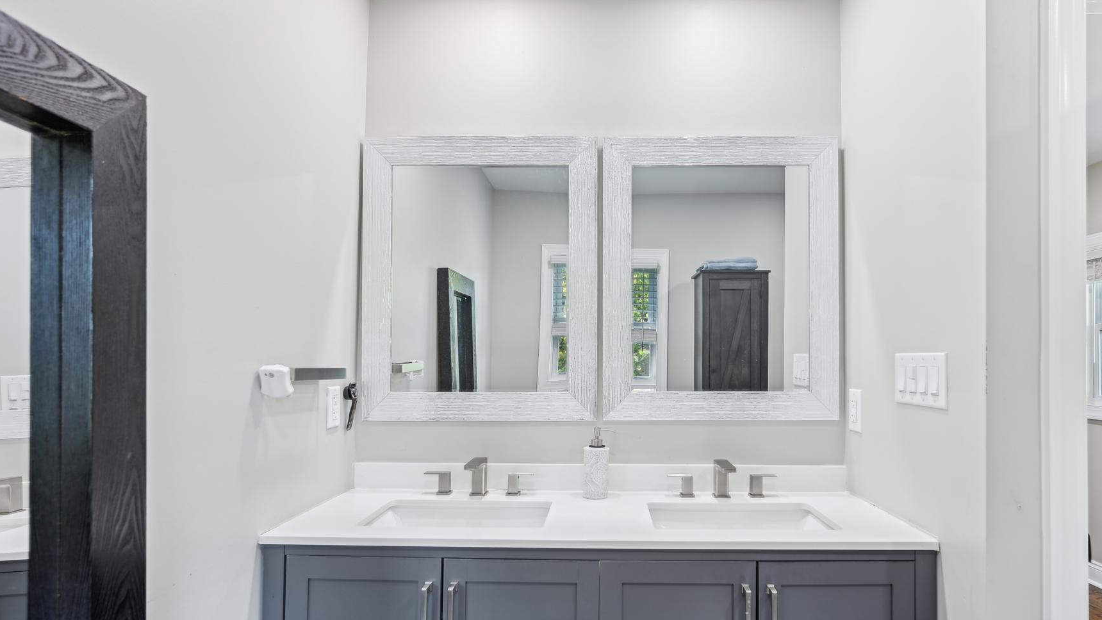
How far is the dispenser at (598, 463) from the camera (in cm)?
171.5
